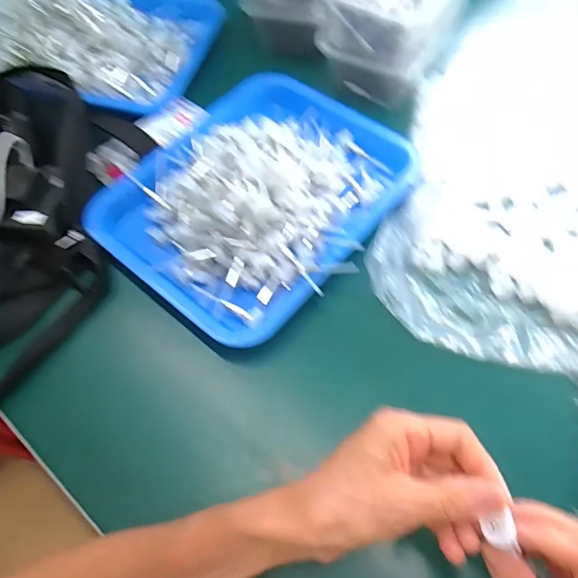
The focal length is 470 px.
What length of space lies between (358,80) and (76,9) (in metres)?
0.340

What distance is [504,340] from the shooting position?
399 millimetres

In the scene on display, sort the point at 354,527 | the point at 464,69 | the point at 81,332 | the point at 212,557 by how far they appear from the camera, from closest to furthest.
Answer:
1. the point at 354,527
2. the point at 212,557
3. the point at 81,332
4. the point at 464,69

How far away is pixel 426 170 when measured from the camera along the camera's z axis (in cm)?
48.4

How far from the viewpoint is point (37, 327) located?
42.4 cm

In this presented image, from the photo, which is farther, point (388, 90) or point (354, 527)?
point (388, 90)

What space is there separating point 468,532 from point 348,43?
0.479 metres

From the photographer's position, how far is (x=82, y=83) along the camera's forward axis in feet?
1.741

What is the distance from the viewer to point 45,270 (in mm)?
441

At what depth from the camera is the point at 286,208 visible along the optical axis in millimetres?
426

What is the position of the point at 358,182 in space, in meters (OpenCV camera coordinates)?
(0.070, -0.108, 0.472)

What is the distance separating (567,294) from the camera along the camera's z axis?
416 mm

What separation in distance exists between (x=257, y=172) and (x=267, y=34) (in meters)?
0.307

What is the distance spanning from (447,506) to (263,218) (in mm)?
259

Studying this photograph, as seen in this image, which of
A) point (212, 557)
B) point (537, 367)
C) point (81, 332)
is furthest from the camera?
point (81, 332)

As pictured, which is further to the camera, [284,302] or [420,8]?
[420,8]

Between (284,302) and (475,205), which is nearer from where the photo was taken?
(284,302)

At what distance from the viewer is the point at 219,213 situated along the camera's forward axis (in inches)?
16.34

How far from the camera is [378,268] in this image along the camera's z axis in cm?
37.1

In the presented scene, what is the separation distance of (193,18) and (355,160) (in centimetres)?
32.4

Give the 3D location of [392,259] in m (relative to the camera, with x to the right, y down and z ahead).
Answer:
(0.086, -0.024, 0.389)

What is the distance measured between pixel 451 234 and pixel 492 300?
0.072 metres

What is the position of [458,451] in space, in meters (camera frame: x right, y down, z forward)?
(0.096, 0.092, 0.267)
